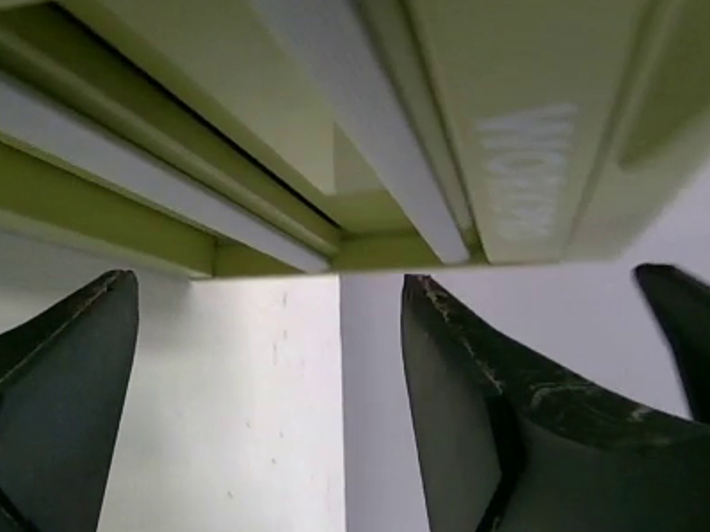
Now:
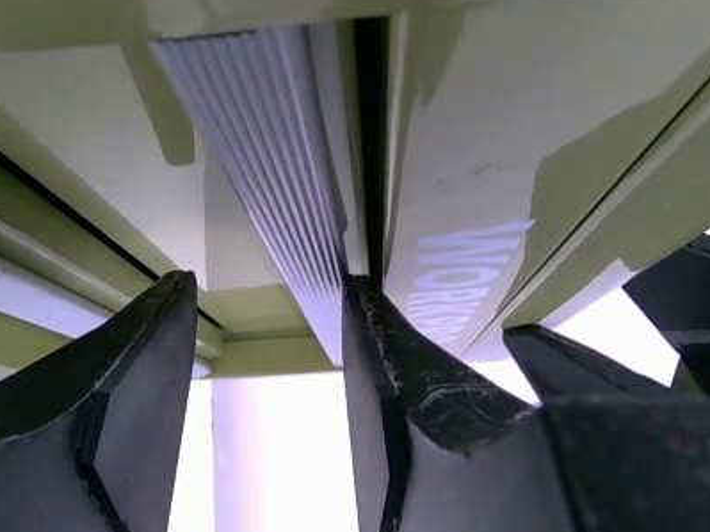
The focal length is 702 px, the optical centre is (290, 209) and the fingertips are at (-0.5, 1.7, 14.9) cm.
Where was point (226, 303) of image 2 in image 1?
[342, 205]
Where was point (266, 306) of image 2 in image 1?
[375, 210]
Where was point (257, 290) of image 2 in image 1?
[365, 194]
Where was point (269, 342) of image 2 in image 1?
[381, 241]
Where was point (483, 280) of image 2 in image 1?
[551, 165]
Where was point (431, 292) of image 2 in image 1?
[506, 178]
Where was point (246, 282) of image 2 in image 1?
[358, 185]
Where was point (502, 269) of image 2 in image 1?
[566, 155]
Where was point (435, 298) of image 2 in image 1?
[512, 184]
